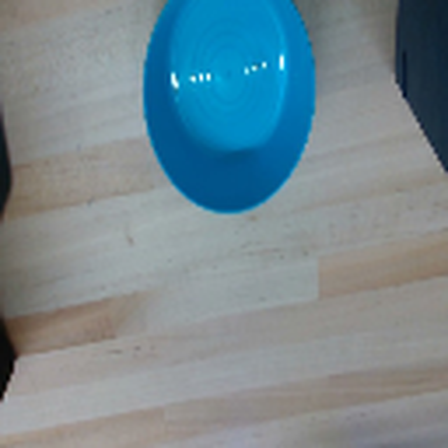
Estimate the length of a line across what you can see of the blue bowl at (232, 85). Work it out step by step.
Physical span ≈ 12.6 cm
Opposite edges: (145, 106), (313, 106)
Apparent span = 313 − 145 = 168 px
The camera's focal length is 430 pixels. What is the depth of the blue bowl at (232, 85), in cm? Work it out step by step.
Depth = focal length × physical span ÷ apparent span = 430 × 12.6 ÷ 168 = 32.2 cm
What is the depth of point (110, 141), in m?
0.35
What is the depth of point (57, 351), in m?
0.42
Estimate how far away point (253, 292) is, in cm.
40.3
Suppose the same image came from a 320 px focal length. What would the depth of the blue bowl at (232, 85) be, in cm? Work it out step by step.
Depth = focal length × physical span ÷ apparent span = 320 × 12.6 ÷ 168 = 24.0 cm
